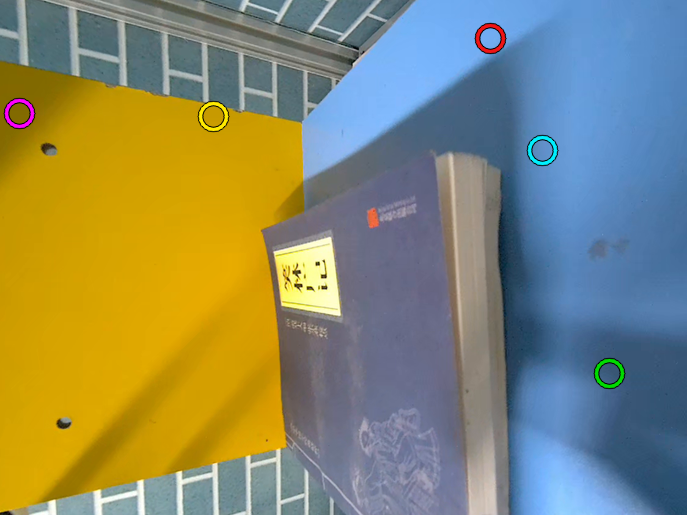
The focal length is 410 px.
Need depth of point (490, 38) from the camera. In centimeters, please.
Depth: 12.8 centimetres.
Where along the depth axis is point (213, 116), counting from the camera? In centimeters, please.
I'd say 27.3 centimetres.
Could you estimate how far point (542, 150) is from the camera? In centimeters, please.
Somewhere near 10.7 centimetres.
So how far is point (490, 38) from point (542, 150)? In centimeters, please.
It comes to 4.2 centimetres.
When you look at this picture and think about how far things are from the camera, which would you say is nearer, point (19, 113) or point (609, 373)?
Point (609, 373), it seems.
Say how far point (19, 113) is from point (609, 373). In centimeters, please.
Estimated: 27.6 centimetres.
